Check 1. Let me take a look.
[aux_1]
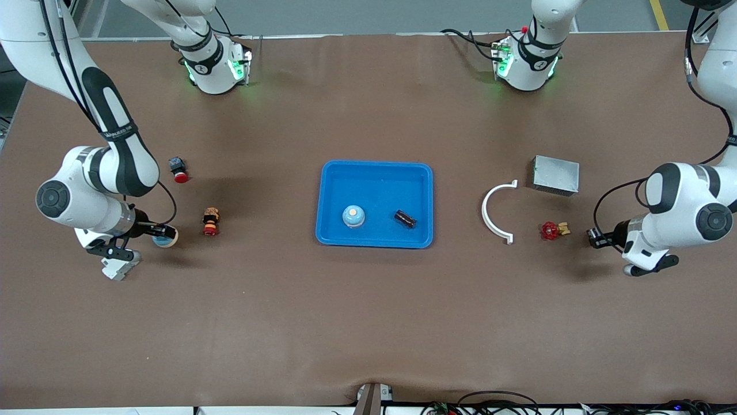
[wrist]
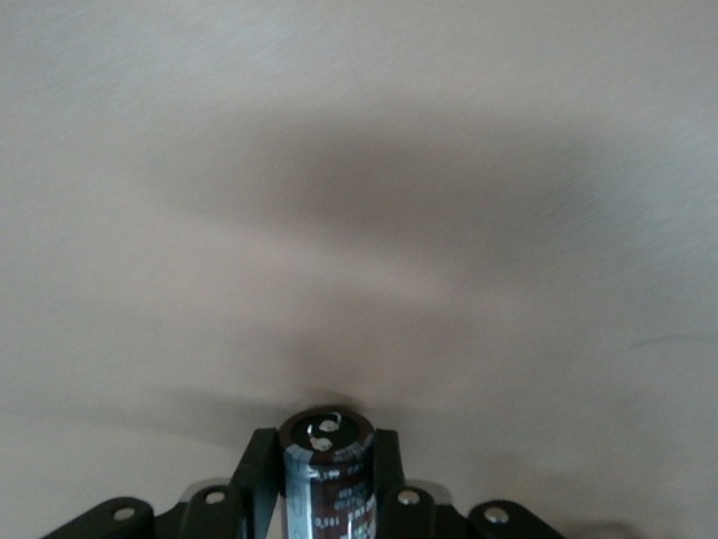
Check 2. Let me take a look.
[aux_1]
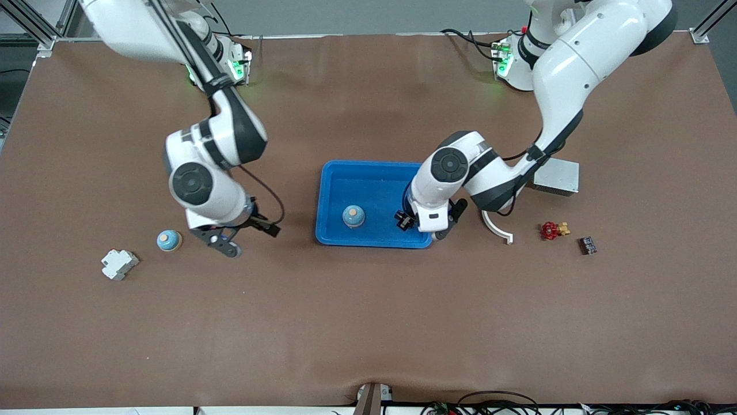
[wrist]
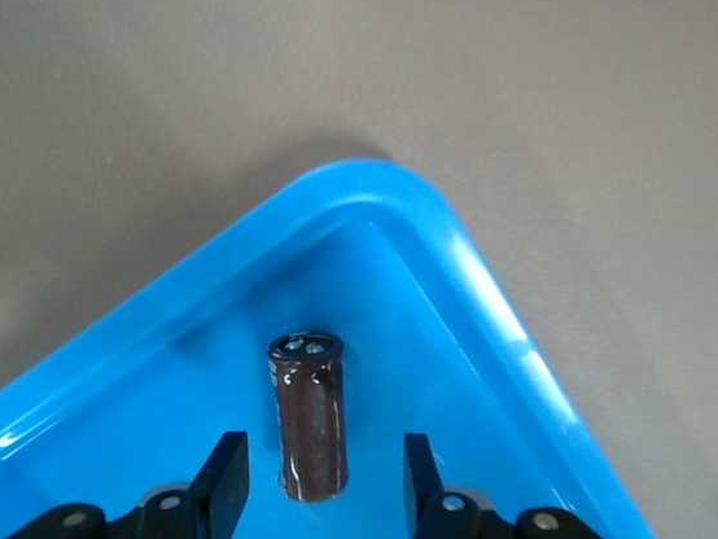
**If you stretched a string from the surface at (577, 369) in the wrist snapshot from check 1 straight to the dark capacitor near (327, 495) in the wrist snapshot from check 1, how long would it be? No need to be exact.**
Around 9 centimetres

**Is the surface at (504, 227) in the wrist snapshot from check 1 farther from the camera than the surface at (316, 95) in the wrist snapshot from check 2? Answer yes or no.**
No

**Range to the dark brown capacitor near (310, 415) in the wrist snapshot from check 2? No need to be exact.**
Around 18 centimetres

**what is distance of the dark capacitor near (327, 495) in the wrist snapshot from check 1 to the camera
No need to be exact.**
Around 14 centimetres

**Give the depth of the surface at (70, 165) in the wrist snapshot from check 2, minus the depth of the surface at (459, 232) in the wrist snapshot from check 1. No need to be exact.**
3 centimetres

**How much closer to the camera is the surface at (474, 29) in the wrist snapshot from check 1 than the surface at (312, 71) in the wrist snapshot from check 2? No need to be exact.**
4 centimetres

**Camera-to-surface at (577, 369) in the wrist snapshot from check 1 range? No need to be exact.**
Around 16 centimetres

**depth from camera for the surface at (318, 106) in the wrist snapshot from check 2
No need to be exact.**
Around 19 centimetres

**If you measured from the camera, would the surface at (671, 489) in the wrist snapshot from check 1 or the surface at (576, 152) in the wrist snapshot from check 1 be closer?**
The surface at (576, 152) in the wrist snapshot from check 1

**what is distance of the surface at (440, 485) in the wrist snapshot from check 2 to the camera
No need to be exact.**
Around 13 centimetres

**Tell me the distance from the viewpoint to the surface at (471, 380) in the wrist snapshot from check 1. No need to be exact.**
Around 17 centimetres

